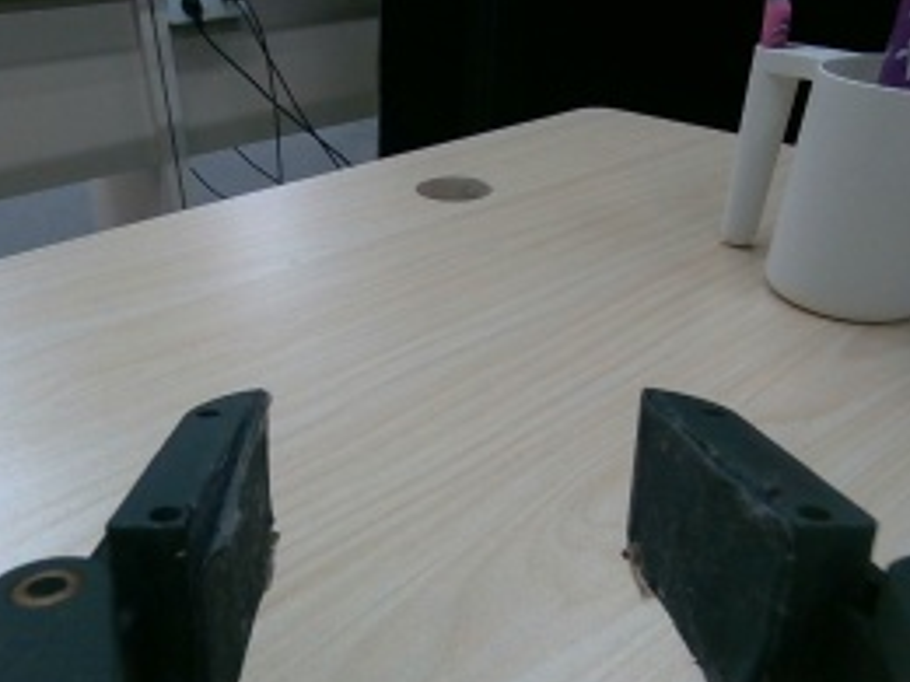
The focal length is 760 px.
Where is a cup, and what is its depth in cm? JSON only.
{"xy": [901, 152], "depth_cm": 28.5}
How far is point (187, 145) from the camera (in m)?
1.616
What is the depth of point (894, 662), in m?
0.062
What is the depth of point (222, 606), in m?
0.078
